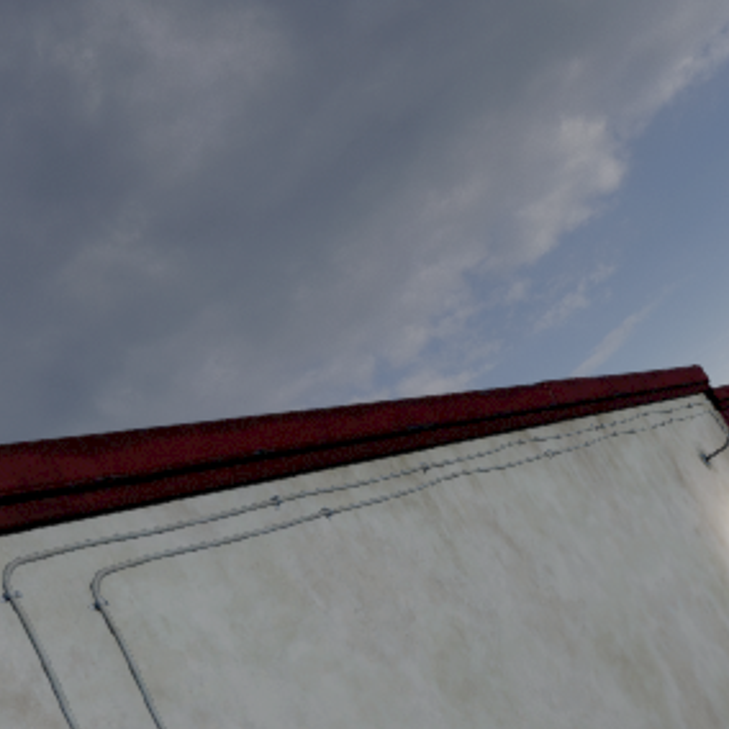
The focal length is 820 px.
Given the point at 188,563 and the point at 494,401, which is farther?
the point at 494,401

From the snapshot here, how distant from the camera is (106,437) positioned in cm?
292

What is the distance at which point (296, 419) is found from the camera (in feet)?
11.7

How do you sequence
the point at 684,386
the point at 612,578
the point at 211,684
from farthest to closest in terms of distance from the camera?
the point at 684,386, the point at 612,578, the point at 211,684

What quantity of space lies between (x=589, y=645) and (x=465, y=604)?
886mm

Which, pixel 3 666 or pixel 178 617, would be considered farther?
pixel 178 617

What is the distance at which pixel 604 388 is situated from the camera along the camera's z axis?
588 cm

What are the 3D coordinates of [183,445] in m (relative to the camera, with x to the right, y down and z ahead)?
(-0.65, 0.32, 3.10)

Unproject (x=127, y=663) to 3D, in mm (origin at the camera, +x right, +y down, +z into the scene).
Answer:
(-731, 932, 2505)

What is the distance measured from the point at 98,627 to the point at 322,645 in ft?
2.73

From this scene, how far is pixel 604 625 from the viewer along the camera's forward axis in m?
4.22

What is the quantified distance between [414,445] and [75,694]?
2.09 metres

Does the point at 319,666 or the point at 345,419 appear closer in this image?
the point at 319,666

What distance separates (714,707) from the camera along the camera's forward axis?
4.42 m

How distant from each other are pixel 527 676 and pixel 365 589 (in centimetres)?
95

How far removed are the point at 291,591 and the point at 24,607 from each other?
958 mm

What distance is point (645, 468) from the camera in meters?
5.76

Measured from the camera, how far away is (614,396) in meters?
5.93

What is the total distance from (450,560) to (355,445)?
70 cm

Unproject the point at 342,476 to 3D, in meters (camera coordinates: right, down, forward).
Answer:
(-0.09, 0.52, 3.67)

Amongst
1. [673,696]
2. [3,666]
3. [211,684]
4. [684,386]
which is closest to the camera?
[3,666]

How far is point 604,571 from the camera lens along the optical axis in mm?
4560

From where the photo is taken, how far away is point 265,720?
2647mm
